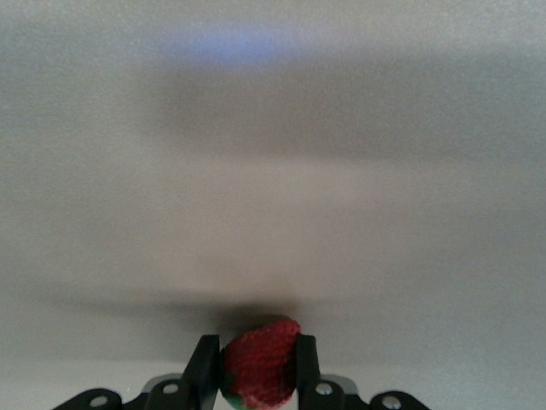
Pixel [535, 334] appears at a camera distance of 16.4 centimetres.
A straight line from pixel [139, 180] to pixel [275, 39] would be 6.3 centimetres long.
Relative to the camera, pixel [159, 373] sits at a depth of 17.1 centimetres.
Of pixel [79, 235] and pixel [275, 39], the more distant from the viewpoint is pixel [79, 235].
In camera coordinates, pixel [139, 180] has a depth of 13.3 centimetres.
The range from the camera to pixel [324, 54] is 11.7 centimetres.
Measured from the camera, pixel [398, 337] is 16.3 centimetres away.
